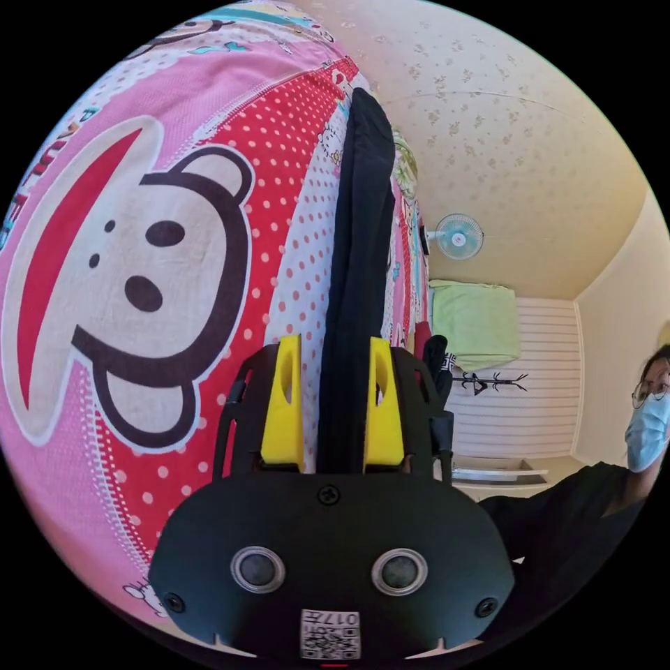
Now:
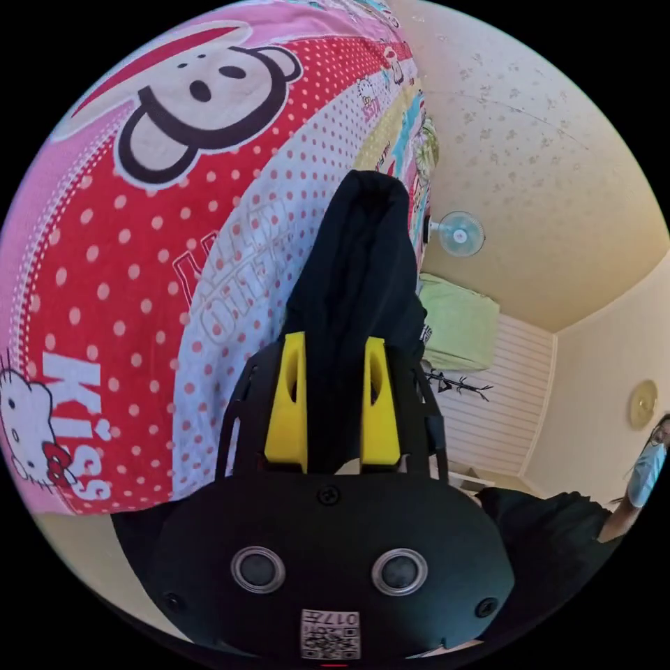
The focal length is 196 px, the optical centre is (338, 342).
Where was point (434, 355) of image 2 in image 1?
[463, 359]
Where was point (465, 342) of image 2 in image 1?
[489, 338]
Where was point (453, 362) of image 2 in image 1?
[483, 361]
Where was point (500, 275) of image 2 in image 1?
[507, 261]
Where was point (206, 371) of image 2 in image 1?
hidden
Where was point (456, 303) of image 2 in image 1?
[472, 302]
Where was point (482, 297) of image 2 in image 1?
[495, 288]
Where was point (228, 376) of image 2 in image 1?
hidden
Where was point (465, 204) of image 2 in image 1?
[455, 204]
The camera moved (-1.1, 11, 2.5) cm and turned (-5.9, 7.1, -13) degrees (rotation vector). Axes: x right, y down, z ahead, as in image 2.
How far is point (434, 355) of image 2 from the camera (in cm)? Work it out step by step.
Same point in image 1: (463, 359)
Lens distortion: too large to triangulate
Depth by eye ≈ 204.1 cm
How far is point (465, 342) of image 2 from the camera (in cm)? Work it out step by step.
Same point in image 1: (489, 338)
Lens distortion: too large to triangulate
Depth by eye ≈ 190.6 cm
